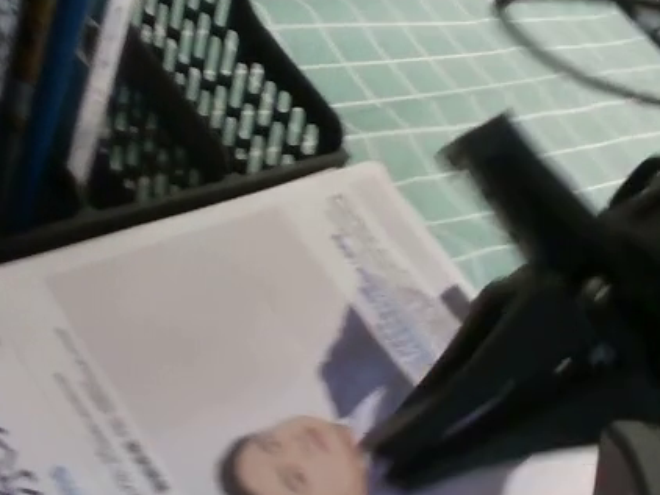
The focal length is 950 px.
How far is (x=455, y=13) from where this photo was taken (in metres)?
0.838

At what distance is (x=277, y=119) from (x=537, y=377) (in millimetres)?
262

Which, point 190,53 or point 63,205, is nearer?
point 63,205

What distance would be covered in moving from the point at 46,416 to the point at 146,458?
38 mm

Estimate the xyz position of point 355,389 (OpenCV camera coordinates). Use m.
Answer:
(0.011, 0.060, 0.402)

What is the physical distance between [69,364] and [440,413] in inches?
5.40

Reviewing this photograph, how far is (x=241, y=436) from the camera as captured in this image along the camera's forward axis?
0.363 meters

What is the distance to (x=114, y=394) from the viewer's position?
34.9 centimetres

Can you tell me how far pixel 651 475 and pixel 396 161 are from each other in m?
0.565

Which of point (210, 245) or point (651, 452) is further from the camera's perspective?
point (210, 245)

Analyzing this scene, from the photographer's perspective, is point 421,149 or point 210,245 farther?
point 421,149

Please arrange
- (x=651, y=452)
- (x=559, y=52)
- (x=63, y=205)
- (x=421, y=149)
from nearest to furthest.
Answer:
(x=651, y=452) → (x=63, y=205) → (x=421, y=149) → (x=559, y=52)

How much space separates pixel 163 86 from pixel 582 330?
24.6 centimetres

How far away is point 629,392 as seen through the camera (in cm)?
29.4

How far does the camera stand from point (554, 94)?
2.703ft

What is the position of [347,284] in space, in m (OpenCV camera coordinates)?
(0.008, 0.017, 0.438)

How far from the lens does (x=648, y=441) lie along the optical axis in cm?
10.7

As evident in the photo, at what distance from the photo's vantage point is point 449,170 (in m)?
0.681

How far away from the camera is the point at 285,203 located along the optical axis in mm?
450

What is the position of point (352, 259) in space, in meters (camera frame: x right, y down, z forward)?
(0.011, 0.006, 0.450)

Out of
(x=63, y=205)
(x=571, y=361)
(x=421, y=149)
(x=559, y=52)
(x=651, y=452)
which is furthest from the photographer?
(x=559, y=52)

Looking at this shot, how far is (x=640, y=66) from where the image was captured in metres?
0.941

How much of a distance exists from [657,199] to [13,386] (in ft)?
0.742
